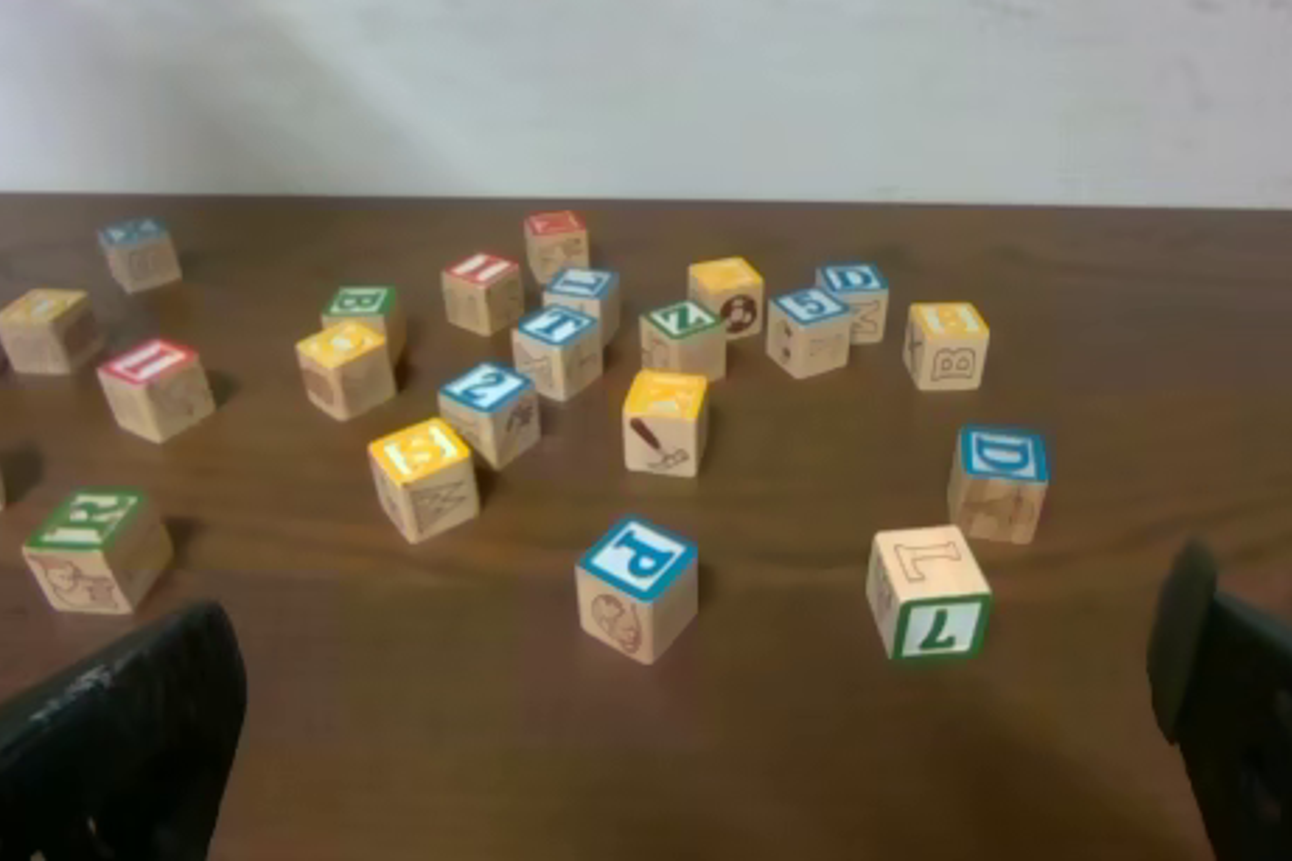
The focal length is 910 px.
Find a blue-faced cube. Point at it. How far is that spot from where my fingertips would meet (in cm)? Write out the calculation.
Where the fingertips would meet: at (687, 686), depth ≈ 9.5 cm
Blue-faced cube: at (637, 567), depth ≈ 28.8 cm
Ahead = object depth - fingertip depth = 28.8 - 9.5 = 19.3 cm
Right of the fingertips ≈ -1.6 cm
Down from the fingertips ≈ 3.3 cm
Distance = sqrt(ahead^2 + right^2 + down^2) = sqrt(19.3^2 + (-1.6)^2 + 3.3^2) = 19.6 cm
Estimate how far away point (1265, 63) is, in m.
0.557
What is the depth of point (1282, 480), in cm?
37.0
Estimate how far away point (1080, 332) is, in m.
0.470
